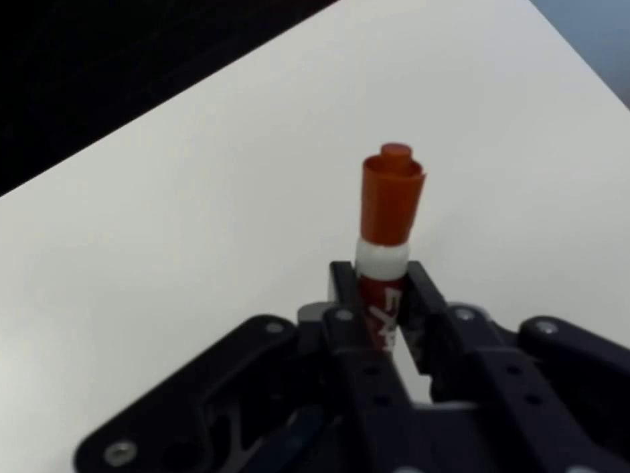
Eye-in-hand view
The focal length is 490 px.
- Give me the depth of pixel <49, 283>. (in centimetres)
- Its depth is about 26.4 cm.
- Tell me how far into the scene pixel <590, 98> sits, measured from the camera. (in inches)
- About 17.0 in.
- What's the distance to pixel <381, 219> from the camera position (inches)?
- 5.9 in.
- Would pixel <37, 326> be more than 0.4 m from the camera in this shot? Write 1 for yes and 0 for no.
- 0
